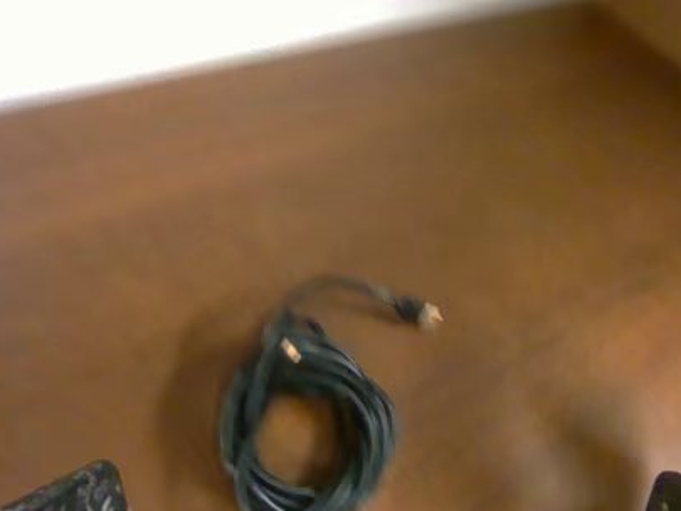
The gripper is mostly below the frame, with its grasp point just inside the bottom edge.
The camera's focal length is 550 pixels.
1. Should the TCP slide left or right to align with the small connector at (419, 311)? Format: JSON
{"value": "right"}
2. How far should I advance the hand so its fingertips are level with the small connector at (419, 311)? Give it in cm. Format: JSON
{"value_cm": 31.0}
